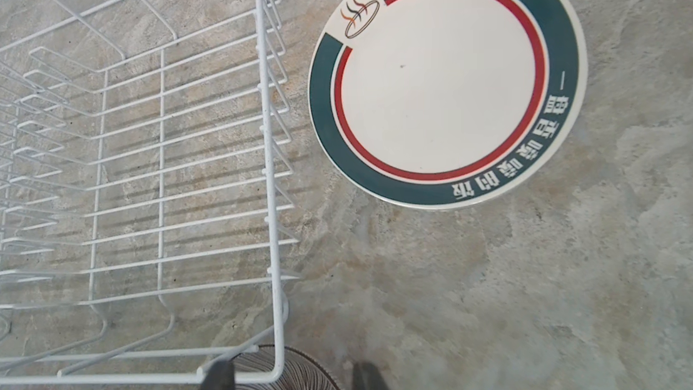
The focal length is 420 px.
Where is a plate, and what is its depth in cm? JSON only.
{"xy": [446, 83], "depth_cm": 29.9}
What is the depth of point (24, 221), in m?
0.49
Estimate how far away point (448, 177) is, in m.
0.28
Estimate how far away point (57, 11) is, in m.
0.58
